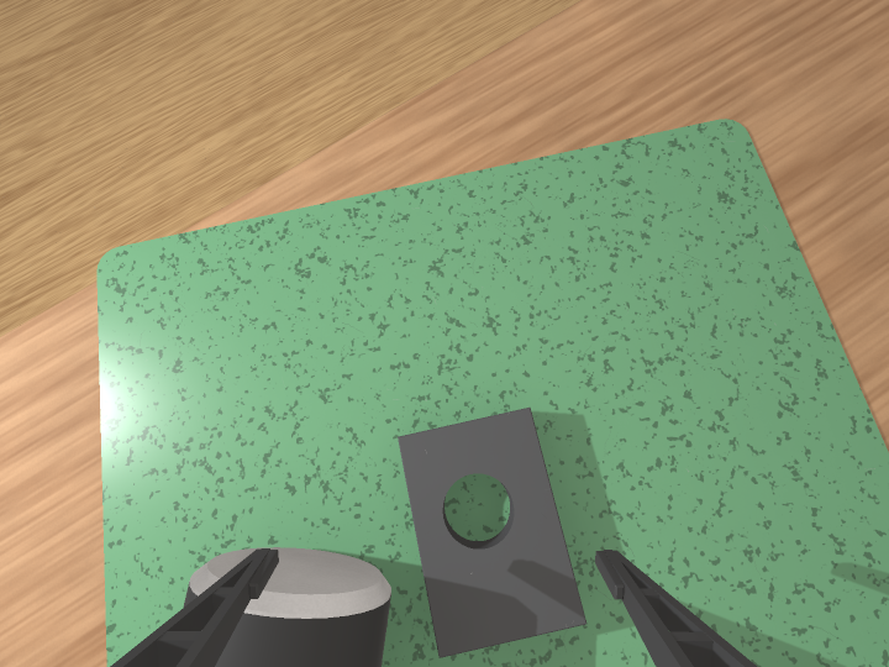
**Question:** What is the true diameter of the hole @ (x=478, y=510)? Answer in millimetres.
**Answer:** about 27 mm

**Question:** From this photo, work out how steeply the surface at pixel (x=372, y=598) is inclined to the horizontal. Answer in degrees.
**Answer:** about 74 deg

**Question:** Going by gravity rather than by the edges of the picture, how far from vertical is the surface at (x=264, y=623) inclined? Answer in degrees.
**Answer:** about 84 deg

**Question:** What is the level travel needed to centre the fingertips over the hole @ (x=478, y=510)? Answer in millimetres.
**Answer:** about 15 mm

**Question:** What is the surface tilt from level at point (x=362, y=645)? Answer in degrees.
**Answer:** about 60 deg

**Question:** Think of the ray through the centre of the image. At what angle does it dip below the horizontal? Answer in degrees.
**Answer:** about 76 deg

